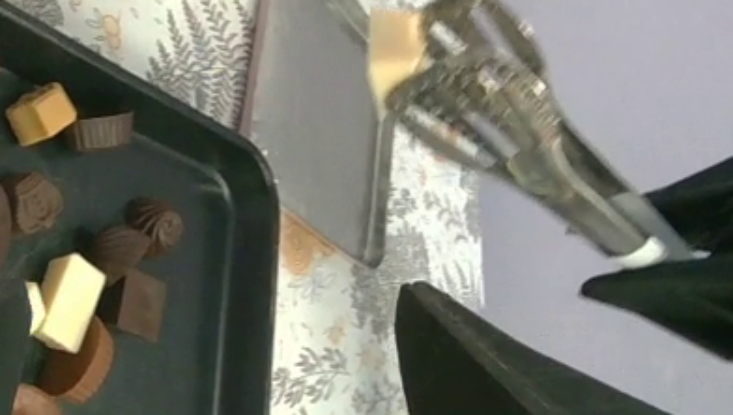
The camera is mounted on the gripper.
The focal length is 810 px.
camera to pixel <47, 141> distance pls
32.6 cm

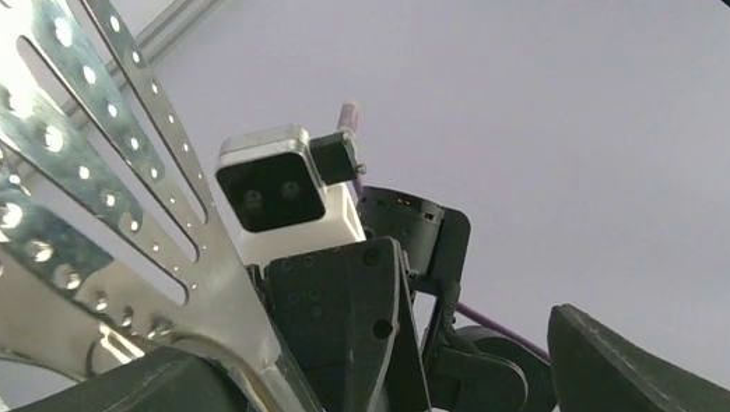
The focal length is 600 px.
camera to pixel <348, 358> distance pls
23.0 cm

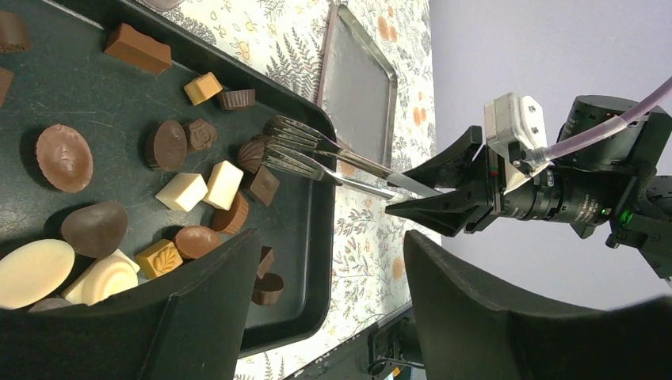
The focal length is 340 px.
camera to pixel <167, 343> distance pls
6.8 cm

